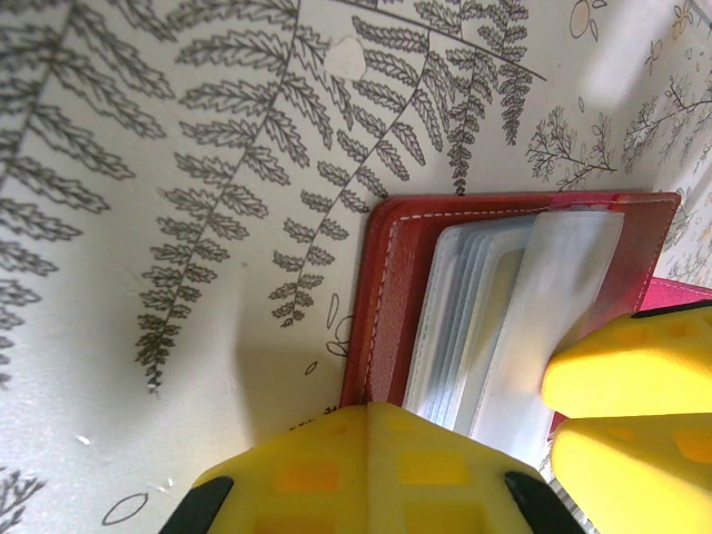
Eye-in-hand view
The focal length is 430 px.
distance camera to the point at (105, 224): 5.0 cm
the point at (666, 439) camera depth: 9.0 cm
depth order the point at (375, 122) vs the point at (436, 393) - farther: the point at (436, 393)
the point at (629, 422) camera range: 9.7 cm
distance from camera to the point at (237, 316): 6.7 cm
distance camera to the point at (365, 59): 6.5 cm
